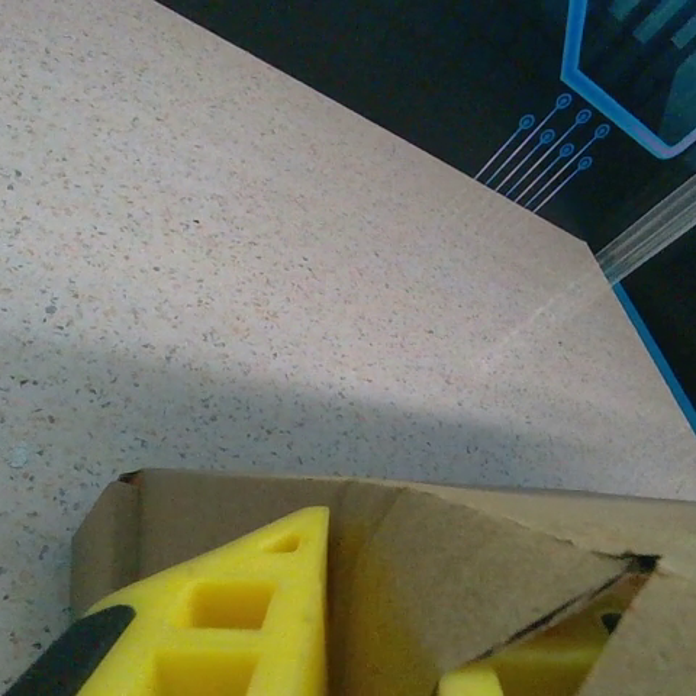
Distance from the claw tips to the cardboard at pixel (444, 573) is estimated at 3 cm.
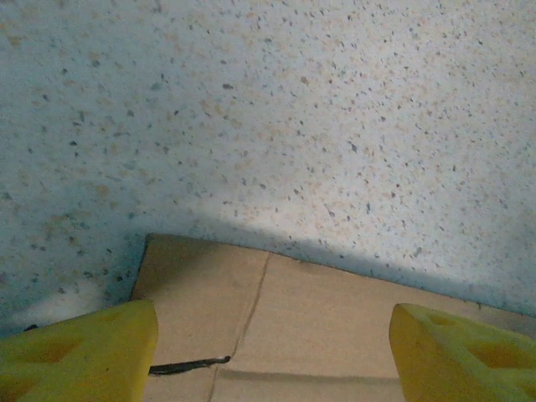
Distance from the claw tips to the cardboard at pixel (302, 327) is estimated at 6 cm.
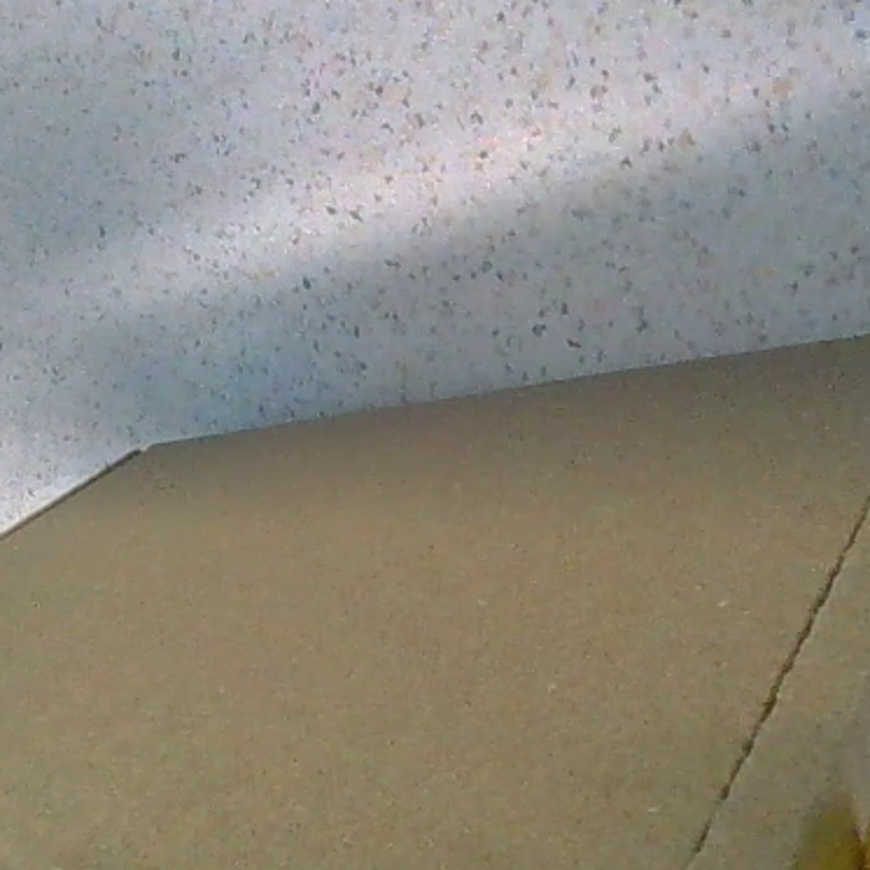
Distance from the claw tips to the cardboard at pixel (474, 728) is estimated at 2 cm.
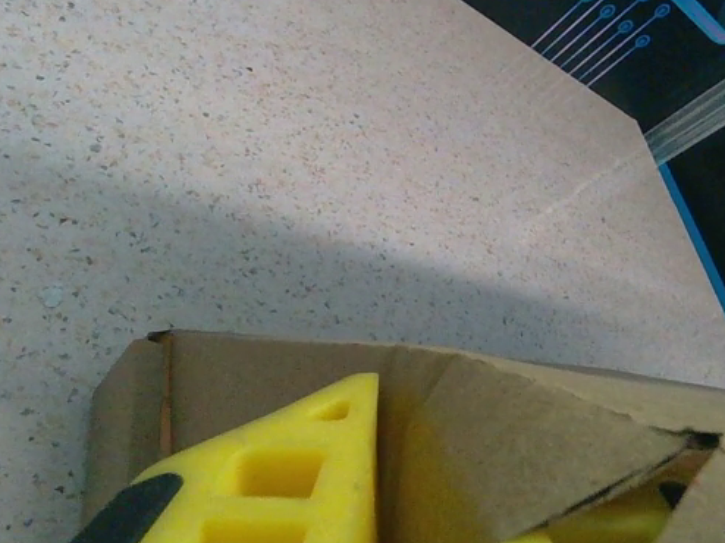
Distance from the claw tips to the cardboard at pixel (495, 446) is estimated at 3 cm.
